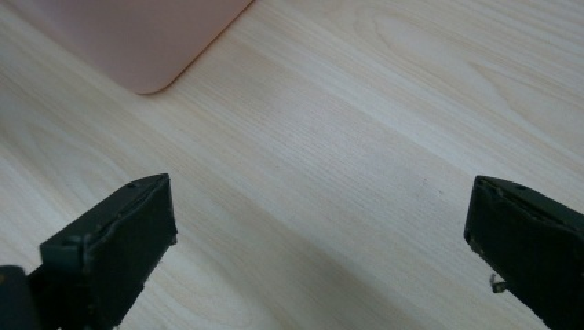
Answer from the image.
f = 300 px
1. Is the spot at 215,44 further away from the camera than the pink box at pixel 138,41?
Yes.
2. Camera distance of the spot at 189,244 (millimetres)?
Around 154 millimetres.
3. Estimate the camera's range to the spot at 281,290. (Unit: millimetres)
Around 145 millimetres.
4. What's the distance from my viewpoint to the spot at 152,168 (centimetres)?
Around 16.9 centimetres.
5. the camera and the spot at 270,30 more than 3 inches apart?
Yes.
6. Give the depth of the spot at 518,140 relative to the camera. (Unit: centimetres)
Around 16.7 centimetres.
